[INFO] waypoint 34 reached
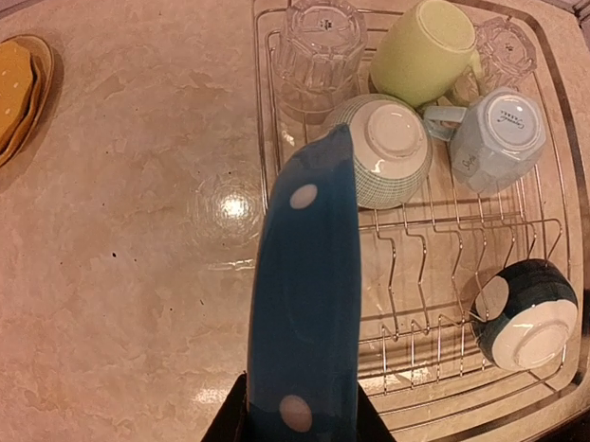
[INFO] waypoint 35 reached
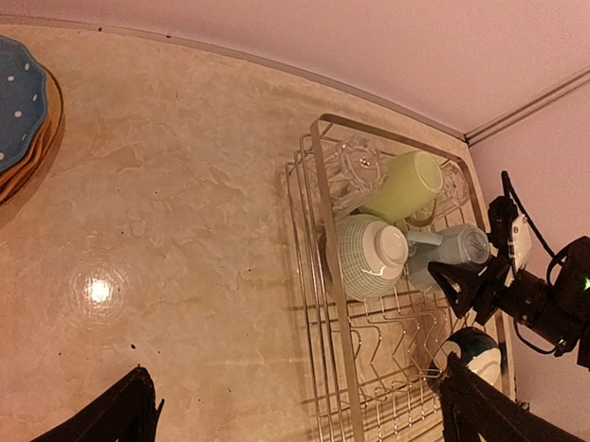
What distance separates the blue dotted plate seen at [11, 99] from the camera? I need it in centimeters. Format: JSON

{"result_cm": 21.9}

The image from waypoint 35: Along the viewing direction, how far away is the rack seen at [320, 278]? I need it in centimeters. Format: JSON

{"result_cm": 40.8}

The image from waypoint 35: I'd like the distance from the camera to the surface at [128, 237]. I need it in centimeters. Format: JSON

{"result_cm": 30.3}

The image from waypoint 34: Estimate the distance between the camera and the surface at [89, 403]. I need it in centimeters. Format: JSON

{"result_cm": 29.8}

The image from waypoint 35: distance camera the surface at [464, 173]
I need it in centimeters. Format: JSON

{"result_cm": 49.1}

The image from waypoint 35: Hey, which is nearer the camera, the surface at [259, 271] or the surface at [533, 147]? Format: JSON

{"result": "surface at [259, 271]"}

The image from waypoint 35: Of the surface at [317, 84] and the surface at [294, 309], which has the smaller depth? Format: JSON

{"result": "surface at [294, 309]"}

